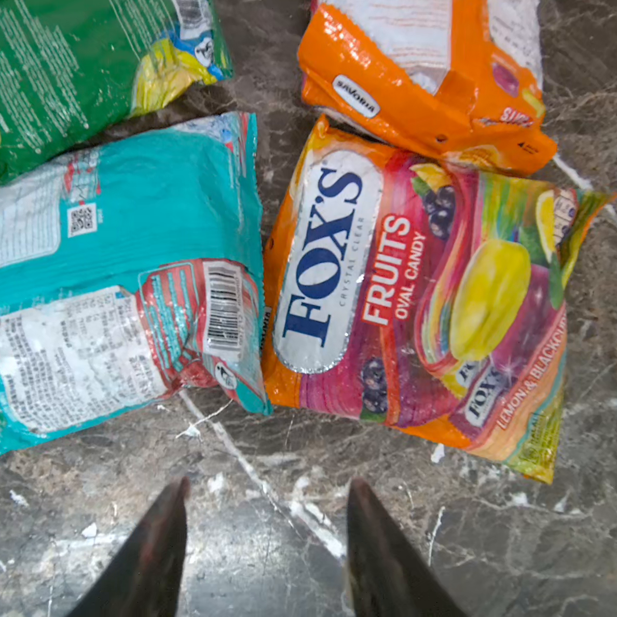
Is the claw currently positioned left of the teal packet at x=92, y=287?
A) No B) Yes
A
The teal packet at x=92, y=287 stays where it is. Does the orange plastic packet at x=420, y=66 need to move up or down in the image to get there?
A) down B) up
A
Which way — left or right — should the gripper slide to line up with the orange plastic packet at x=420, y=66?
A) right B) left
A
